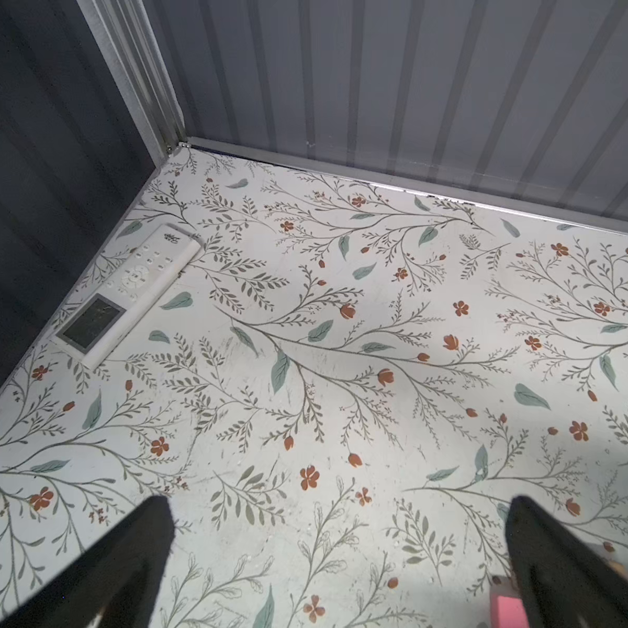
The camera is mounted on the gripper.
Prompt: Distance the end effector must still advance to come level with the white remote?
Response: 9 inches

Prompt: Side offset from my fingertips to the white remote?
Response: Left 9 inches

